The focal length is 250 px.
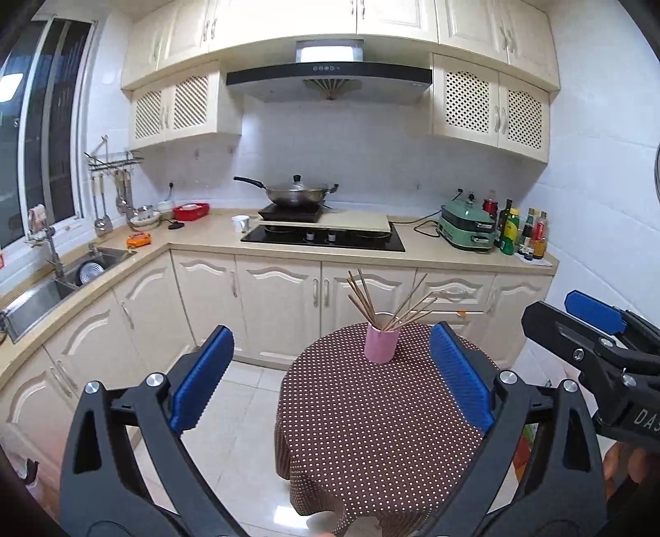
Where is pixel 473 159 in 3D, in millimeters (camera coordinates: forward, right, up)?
(1295, 861, 583)

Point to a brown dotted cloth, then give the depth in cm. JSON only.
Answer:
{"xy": [371, 434], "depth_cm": 39.7}

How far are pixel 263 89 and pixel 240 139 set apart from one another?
1.476ft

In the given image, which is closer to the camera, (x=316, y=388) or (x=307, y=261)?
(x=316, y=388)

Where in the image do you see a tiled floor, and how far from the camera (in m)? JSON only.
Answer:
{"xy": [239, 446], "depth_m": 0.869}

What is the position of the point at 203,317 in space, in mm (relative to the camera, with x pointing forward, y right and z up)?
(1256, -714, -346)

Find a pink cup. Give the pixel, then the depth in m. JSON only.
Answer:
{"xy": [382, 343], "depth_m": 0.561}

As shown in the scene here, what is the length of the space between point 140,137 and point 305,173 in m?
1.138

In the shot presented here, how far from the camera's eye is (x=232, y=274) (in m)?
1.121

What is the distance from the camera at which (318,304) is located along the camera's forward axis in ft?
3.703

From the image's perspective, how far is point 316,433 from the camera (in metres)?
0.401

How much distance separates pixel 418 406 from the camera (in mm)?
454

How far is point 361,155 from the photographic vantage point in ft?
4.565

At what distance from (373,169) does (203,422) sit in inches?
65.62

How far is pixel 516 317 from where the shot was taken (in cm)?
105.2

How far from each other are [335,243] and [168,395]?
3.498 feet

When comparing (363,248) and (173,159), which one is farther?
(173,159)

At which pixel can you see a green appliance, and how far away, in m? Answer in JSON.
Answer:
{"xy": [466, 225], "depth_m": 1.056}

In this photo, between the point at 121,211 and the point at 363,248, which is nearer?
the point at 363,248

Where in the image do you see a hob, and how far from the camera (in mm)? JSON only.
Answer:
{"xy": [326, 238], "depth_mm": 1145}

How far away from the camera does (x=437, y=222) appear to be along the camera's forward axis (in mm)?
1459

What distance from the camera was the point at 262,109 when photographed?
133.1 cm

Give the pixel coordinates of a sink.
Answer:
(54,281)
